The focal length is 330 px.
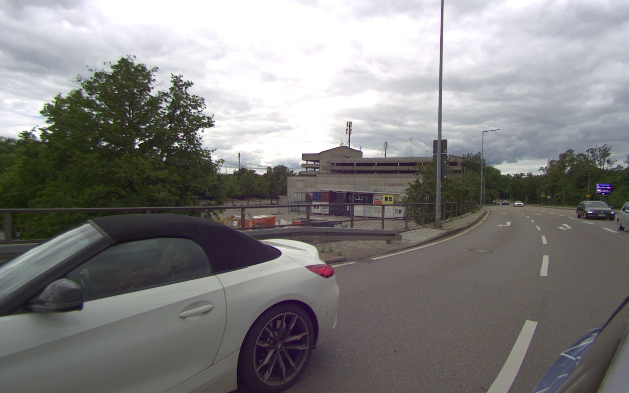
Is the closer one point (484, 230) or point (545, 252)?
point (545, 252)

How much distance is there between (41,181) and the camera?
66.3 ft

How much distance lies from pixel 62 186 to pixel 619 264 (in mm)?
22101

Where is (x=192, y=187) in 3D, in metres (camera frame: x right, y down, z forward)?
(-5.99, -0.25, 16.50)

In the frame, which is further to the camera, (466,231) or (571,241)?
(466,231)

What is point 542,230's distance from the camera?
15.2 metres

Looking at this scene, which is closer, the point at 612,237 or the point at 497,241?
the point at 497,241

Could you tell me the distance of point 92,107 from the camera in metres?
16.2

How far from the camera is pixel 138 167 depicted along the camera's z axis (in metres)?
14.6

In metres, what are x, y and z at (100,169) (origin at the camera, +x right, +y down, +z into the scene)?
(-9.20, -0.97, 14.27)

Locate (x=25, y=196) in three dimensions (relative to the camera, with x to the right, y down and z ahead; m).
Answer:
(-16.50, 0.20, 18.83)

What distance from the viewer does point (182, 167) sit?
1959cm

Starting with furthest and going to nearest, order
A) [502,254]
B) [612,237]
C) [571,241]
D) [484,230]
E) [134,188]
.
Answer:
[134,188] > [484,230] > [612,237] > [571,241] > [502,254]

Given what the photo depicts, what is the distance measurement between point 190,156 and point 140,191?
12.7 ft

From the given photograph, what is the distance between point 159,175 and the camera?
570 inches

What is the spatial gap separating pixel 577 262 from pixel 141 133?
17780 millimetres

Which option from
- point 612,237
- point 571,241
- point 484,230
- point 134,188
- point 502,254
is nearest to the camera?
point 502,254

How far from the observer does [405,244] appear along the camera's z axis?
9.92 meters

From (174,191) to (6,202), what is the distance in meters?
11.6

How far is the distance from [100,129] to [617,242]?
2087 cm

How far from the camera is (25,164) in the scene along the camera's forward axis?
1895 centimetres

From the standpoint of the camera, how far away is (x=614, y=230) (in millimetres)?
15328

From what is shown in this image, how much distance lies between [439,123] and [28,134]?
23564 mm
